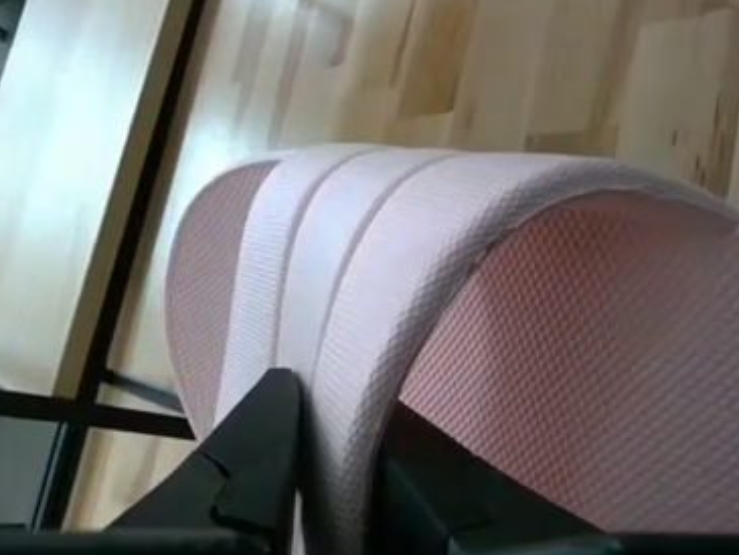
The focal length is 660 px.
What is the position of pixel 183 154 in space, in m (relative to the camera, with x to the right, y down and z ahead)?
(-0.152, -0.100, 0.519)

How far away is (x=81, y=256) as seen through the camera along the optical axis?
0.284m

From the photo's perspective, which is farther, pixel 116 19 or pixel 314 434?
pixel 116 19

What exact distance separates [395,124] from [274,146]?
102mm

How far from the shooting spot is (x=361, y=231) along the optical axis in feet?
0.337

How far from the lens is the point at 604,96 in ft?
1.059

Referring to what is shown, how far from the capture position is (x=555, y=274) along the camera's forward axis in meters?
0.142

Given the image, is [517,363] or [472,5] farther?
[472,5]

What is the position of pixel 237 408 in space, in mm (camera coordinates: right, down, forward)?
(-18, 18, 86)

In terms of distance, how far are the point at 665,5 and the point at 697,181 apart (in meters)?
0.088

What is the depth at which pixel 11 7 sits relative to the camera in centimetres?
324.7

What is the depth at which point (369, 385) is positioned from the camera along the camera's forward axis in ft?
0.274

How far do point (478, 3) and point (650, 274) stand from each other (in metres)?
0.290

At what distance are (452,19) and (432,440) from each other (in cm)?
35.5

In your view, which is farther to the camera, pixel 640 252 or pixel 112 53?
pixel 112 53

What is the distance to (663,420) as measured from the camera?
0.138 metres

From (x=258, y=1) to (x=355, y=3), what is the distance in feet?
0.369

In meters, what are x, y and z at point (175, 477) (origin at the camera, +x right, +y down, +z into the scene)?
(-0.021, 0.021, 0.067)

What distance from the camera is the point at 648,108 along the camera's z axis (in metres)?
0.308

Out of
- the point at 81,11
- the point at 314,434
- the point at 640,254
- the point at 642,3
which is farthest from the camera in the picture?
the point at 81,11

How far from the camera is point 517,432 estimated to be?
0.149 meters

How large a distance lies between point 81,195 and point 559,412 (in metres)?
0.245

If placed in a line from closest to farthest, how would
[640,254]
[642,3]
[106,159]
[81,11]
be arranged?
1. [640,254]
2. [106,159]
3. [642,3]
4. [81,11]
